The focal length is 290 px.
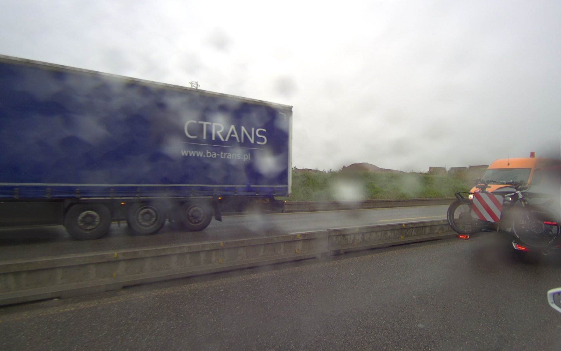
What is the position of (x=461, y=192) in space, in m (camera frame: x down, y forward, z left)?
(0.28, 5.53, -3.44)

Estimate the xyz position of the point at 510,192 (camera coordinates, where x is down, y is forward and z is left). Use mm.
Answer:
(251, 5065, -4004)

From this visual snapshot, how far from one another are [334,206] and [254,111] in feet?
26.1

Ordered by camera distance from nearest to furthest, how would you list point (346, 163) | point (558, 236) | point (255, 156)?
1. point (558, 236)
2. point (255, 156)
3. point (346, 163)

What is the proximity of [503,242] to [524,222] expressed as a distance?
0.46 m

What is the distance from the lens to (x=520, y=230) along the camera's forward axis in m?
4.90

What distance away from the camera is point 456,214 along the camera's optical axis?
5553 millimetres

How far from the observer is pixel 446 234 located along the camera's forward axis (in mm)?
5513

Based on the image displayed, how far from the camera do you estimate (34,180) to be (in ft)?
21.5

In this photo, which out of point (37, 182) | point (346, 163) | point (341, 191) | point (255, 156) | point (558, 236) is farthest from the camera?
point (346, 163)

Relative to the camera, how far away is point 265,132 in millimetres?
9382

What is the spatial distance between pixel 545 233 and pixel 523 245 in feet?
1.26

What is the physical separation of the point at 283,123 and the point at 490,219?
6.40m

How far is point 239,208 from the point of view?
29.9 feet

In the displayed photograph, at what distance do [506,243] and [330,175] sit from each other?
72.2 feet

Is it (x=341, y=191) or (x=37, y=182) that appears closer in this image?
(x=37, y=182)

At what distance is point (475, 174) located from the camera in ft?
17.9

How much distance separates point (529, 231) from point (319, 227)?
5751mm

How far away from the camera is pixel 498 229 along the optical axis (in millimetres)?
5124

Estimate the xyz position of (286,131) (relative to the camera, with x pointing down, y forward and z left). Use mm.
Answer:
(-1527, 9857, -136)

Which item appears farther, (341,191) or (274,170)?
(341,191)

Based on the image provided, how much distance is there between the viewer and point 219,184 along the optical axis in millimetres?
8741
